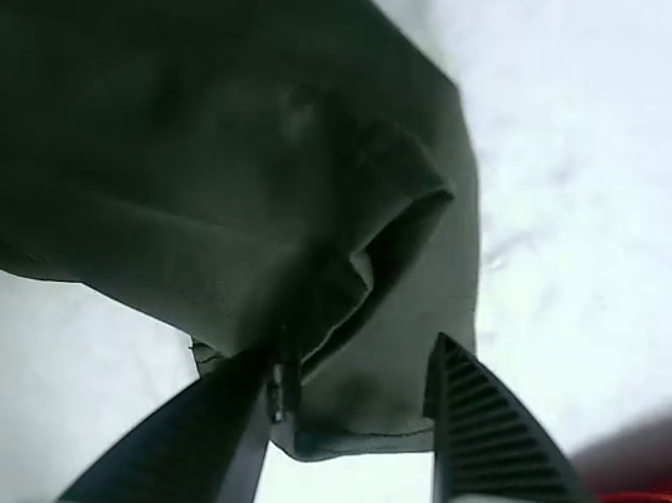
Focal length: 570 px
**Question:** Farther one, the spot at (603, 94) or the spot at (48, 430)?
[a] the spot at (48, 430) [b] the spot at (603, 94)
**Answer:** [a]

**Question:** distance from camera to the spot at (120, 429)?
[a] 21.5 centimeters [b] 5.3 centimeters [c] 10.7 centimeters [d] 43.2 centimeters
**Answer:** [a]

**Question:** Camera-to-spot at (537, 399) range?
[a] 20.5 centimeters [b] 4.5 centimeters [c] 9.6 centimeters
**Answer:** [a]

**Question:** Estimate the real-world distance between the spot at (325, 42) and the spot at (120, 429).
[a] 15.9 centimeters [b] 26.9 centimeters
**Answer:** [a]

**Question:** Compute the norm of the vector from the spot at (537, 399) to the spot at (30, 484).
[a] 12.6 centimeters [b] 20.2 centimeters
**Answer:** [b]

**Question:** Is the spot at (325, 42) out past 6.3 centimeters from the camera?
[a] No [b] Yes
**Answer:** [b]

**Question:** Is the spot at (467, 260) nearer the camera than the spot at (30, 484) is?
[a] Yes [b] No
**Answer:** [a]

